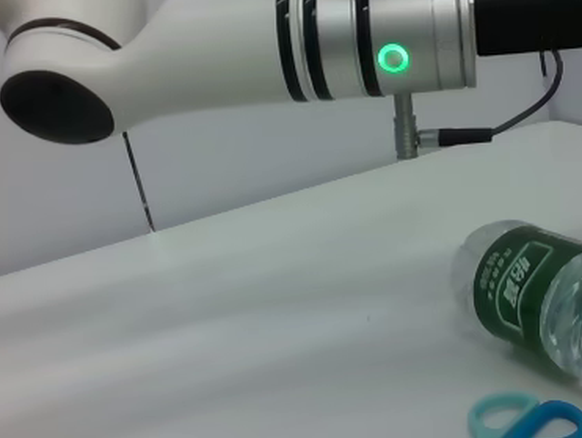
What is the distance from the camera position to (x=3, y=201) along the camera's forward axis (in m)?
0.82

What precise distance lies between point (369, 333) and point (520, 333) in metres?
0.12

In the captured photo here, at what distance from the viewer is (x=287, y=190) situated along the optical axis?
34.57 inches

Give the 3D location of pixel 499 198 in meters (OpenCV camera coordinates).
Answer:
(0.160, -0.016, 0.720)

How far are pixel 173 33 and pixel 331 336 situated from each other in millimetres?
202

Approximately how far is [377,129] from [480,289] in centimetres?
44.4

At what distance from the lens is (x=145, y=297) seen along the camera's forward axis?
2.230ft

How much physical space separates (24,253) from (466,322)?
0.45 meters

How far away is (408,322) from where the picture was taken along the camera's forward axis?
1.762 feet

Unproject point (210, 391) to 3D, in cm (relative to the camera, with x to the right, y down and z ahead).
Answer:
(-4.2, 9.2, 51.1)

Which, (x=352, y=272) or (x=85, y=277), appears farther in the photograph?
(x=85, y=277)

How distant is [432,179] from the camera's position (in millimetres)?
808

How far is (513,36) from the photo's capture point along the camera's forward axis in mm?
408

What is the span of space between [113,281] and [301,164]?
0.23 metres

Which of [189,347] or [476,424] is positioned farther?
[189,347]

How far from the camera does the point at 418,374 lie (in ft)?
1.56

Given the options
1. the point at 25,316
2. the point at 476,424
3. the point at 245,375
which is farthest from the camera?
the point at 25,316

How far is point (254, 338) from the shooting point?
567 millimetres

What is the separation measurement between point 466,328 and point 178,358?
171 mm

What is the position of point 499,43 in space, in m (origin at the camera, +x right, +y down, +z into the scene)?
(0.091, -0.077, 0.411)

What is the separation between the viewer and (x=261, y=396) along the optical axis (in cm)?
49.3

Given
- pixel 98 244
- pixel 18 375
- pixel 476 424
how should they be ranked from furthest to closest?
pixel 98 244
pixel 18 375
pixel 476 424

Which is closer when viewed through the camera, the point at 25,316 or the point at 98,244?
the point at 25,316
